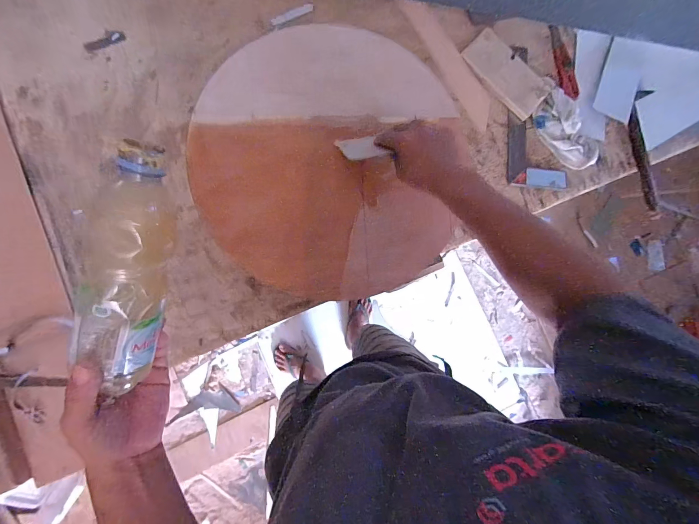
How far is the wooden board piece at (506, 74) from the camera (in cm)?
63.7
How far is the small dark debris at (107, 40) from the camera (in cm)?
56.0
